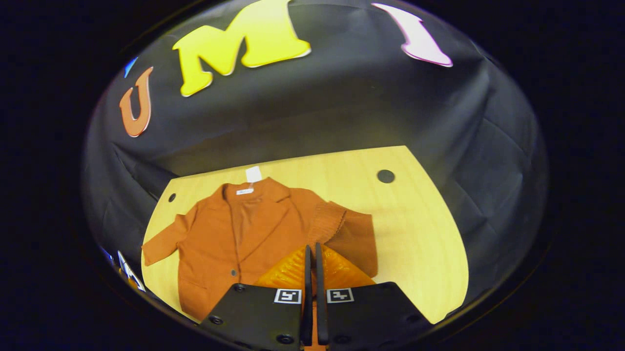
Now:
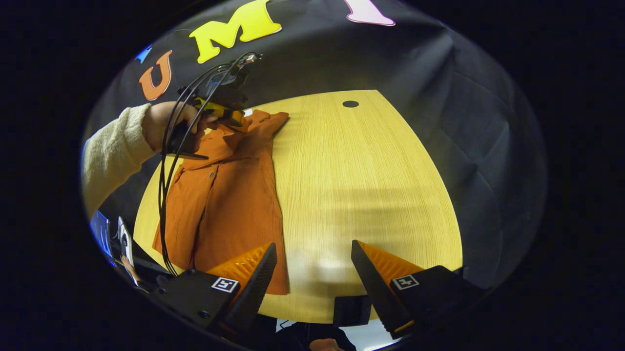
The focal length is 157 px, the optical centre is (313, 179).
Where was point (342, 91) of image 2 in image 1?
[368, 149]
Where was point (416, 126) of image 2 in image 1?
[433, 177]
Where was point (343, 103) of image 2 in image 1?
[376, 172]
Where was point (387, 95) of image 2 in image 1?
[416, 151]
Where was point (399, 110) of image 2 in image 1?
[422, 165]
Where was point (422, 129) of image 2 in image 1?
[438, 179]
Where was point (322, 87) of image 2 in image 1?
[348, 144]
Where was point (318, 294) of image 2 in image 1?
out of view
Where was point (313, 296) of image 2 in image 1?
out of view
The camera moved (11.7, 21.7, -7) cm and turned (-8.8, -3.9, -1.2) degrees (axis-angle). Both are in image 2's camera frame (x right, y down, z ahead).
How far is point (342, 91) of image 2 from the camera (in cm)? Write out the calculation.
In image 1: (368, 149)
Lens distortion: too large to triangulate
Depth ≈ 54.0 cm
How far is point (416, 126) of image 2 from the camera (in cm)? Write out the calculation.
In image 1: (433, 177)
Lens distortion: too large to triangulate
Depth ≈ 64.3 cm
